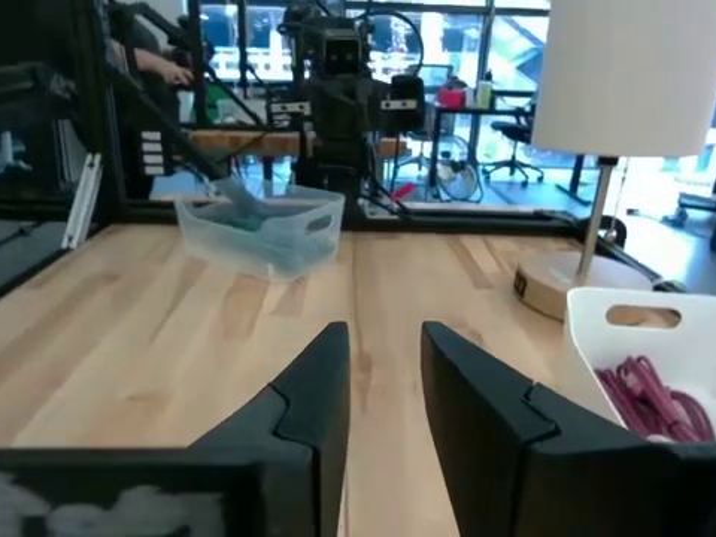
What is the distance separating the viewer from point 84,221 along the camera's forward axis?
0.674m

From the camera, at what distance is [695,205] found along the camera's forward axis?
3752 mm

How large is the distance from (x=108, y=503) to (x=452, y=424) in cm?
6.9

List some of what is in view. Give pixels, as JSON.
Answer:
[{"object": "coiled magenta cable", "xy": [651, 391]}]

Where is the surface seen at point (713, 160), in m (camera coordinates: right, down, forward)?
(2.759, -0.839, 3.799)

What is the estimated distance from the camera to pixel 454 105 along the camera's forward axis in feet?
13.508

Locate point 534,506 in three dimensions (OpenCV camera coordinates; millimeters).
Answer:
(23, 31, 63)

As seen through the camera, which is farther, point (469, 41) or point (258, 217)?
point (469, 41)

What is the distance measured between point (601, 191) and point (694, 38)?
154mm

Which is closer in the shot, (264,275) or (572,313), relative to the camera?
(572,313)

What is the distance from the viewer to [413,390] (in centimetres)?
39.2

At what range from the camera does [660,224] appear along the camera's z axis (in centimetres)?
381.6

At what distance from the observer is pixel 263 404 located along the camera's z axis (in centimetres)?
6.9

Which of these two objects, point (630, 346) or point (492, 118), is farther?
point (492, 118)

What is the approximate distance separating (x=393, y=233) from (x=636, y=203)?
4.060m

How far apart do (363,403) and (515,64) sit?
4.361m

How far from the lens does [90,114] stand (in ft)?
2.241

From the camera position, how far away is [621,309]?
399 mm
